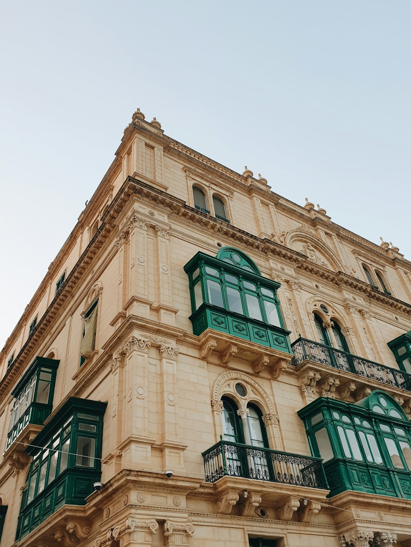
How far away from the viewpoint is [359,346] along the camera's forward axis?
74.9 feet

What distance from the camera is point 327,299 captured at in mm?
24000

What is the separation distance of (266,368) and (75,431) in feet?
22.7

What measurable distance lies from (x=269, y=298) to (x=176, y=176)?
7629 millimetres

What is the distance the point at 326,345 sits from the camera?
1969cm

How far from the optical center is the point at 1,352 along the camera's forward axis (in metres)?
34.9

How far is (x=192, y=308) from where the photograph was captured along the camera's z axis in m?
17.6

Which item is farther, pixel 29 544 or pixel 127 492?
pixel 29 544

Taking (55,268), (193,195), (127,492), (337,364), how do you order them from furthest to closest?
(55,268) → (193,195) → (337,364) → (127,492)

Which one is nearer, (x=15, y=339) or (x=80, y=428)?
(x=80, y=428)

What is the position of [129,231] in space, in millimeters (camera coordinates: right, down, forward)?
(-2905, -1622, 18688)

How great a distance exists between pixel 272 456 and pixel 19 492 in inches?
431

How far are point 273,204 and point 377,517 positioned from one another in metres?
16.3

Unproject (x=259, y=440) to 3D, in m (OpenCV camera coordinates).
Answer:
(1.76, 5.47, 15.98)

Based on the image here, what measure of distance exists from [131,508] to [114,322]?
6.54m

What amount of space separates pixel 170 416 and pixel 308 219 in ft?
57.9

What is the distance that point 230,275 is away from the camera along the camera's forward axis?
19.1 meters

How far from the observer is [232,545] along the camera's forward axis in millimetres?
12766

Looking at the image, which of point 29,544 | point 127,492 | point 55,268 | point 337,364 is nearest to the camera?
point 127,492

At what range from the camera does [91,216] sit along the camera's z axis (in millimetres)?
25469

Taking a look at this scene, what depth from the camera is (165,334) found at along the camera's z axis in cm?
1566

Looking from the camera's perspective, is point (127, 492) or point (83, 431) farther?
point (83, 431)

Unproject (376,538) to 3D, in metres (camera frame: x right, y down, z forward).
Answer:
(5.31, 8.24, 15.16)
